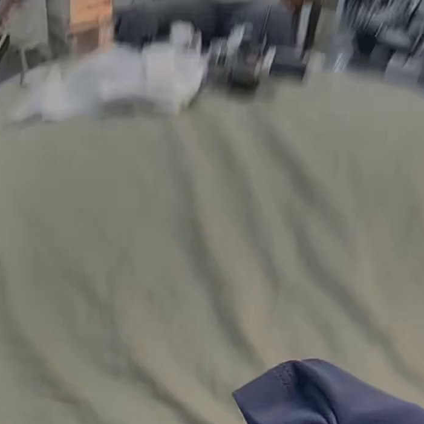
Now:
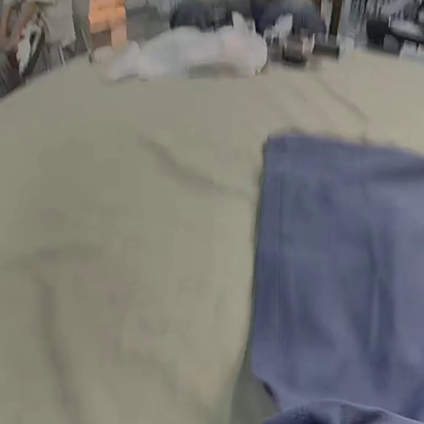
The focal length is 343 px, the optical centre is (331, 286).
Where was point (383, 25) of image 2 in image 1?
[371, 35]
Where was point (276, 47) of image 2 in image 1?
[222, 68]
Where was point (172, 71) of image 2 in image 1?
[83, 108]
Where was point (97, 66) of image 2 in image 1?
[21, 93]
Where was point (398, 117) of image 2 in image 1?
[372, 182]
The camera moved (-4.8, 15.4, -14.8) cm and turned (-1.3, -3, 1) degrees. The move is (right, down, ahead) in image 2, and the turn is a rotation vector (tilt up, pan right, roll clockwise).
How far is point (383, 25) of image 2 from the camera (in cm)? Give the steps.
Same point in image 1: (371, 35)
Lens distortion: too large to triangulate
Estimated depth ≈ 312.9 cm
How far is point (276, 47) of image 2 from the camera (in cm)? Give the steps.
Same point in image 1: (222, 68)
Lens distortion: too large to triangulate
Estimated depth ≈ 66.5 cm
